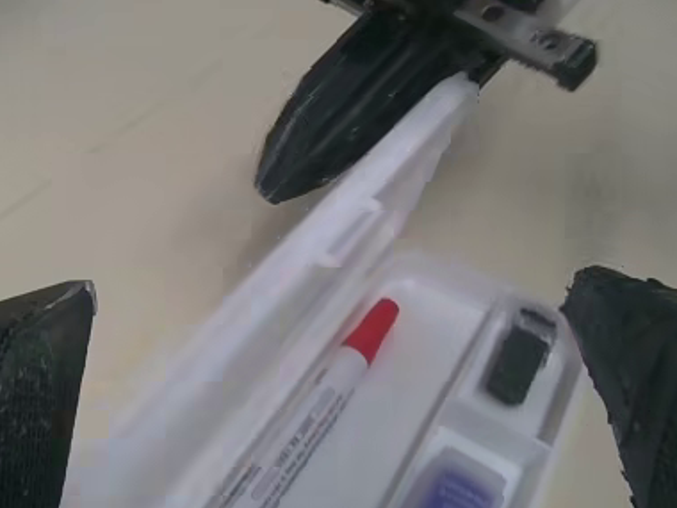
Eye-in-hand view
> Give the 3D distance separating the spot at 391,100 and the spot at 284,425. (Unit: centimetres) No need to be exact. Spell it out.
twelve centimetres
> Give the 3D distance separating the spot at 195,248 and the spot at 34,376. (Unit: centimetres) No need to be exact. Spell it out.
twenty-three centimetres
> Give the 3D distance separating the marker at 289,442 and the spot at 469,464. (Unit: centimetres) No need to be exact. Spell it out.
six centimetres
